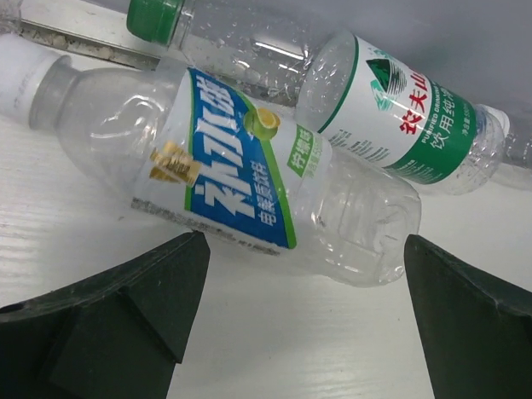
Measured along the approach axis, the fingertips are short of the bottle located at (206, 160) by 2 centimetres.
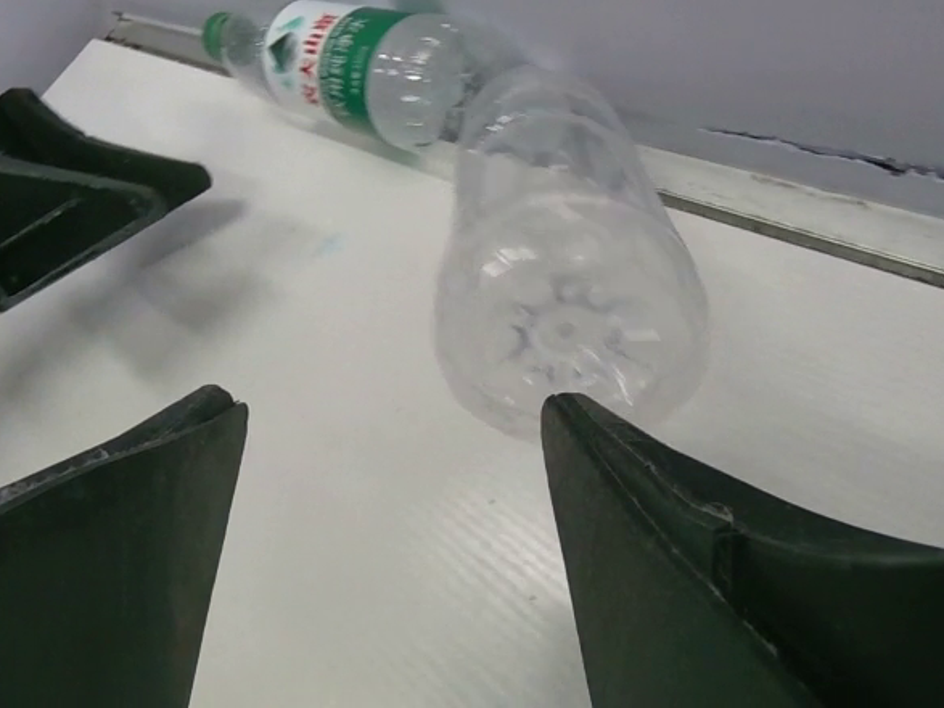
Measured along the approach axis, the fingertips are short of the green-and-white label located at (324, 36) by 24 centimetres.
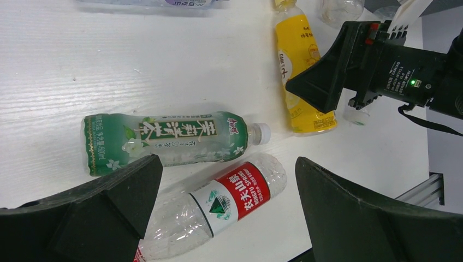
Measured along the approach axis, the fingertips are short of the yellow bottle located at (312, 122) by 15 centimetres.
